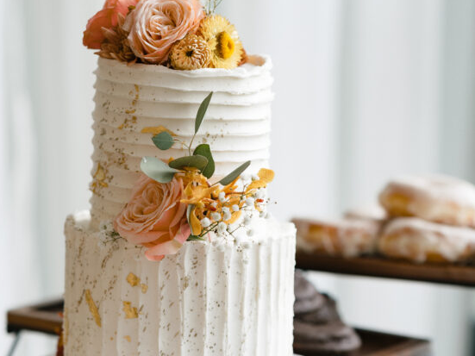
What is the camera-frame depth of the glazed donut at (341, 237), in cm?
189.3
